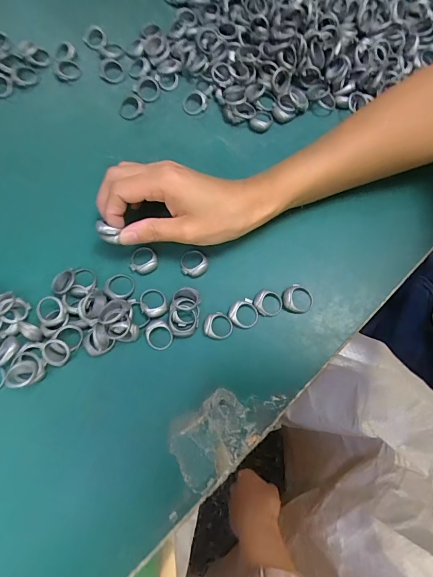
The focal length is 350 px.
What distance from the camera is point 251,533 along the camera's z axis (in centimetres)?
35.9

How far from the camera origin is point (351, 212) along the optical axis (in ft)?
1.02

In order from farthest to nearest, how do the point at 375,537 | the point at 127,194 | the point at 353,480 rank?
1. the point at 353,480
2. the point at 375,537
3. the point at 127,194

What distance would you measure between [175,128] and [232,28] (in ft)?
0.42

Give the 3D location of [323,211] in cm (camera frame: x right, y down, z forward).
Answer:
(9.3, -6.6, 30.5)

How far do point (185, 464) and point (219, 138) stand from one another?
0.938 feet

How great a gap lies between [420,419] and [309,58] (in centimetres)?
35.8

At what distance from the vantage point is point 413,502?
0.33 meters

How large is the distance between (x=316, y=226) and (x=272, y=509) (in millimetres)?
316

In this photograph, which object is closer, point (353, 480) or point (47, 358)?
point (47, 358)

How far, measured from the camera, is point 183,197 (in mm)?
252

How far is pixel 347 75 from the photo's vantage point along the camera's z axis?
1.097 feet

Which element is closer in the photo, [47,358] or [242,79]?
[47,358]

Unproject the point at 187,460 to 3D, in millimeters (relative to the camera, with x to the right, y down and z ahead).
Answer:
(-21, 126, 258)

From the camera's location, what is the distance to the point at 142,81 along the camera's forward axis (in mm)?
351

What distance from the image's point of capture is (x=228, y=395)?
10.65 inches

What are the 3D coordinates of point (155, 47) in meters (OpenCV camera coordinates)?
(-0.061, -0.242, 0.352)

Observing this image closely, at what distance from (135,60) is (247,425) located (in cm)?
36.6

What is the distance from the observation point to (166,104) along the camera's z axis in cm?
34.6

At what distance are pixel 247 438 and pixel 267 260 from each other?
14.4cm

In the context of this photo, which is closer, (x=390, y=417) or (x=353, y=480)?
(x=390, y=417)

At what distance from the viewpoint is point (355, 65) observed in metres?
0.33

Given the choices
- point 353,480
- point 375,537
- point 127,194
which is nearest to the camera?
point 127,194
